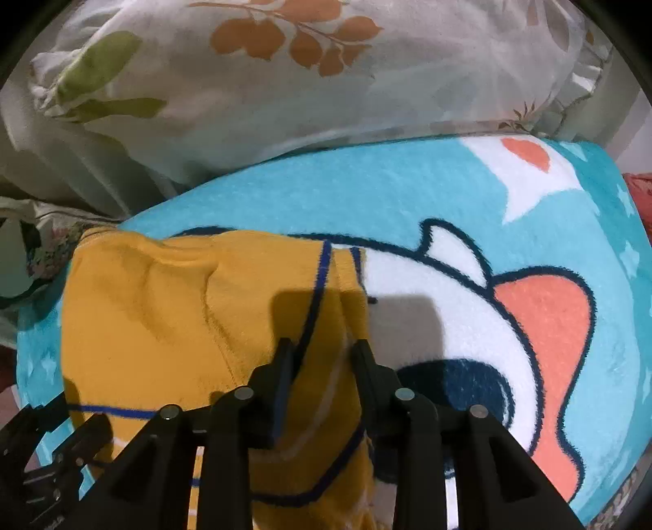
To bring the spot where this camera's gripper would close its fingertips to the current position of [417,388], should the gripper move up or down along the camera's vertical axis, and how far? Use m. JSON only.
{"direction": "down", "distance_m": 0.025}

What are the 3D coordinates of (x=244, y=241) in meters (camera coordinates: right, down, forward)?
(-0.045, -0.023, 0.140)

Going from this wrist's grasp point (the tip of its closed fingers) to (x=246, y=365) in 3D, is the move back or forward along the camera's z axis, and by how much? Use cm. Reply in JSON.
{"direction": "back", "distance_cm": 2.3}

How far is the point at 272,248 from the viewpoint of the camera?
0.134m

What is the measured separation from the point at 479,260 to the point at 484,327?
0.144 ft

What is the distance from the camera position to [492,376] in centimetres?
12.2

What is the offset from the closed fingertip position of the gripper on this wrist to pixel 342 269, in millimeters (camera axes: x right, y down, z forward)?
(9, -42, 1)

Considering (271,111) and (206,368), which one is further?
(271,111)

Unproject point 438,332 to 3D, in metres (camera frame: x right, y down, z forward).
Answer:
(0.068, 0.030, 0.135)

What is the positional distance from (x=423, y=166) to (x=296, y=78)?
0.111 metres

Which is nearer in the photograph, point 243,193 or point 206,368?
point 206,368

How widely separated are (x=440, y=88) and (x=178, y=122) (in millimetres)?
174

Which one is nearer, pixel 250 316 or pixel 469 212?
pixel 250 316

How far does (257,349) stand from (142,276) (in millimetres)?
92

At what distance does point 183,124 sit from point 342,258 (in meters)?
0.138

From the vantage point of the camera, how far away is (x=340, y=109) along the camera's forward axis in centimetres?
13.6

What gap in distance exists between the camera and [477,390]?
0.122 meters

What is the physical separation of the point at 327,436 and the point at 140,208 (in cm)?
32.0

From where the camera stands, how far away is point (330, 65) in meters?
0.099

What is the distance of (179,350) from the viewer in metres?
0.104

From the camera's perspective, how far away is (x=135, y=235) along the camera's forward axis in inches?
5.79

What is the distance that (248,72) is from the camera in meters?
0.096

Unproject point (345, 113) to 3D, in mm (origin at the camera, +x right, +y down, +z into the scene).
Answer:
(15, -112, 140)

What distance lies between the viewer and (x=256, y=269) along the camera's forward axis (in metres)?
0.128

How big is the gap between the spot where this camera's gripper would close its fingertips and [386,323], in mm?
40

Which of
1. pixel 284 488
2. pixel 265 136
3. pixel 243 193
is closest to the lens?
pixel 284 488

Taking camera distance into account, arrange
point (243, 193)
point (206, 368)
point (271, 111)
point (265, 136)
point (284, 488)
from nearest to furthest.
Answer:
1. point (284, 488)
2. point (206, 368)
3. point (271, 111)
4. point (265, 136)
5. point (243, 193)
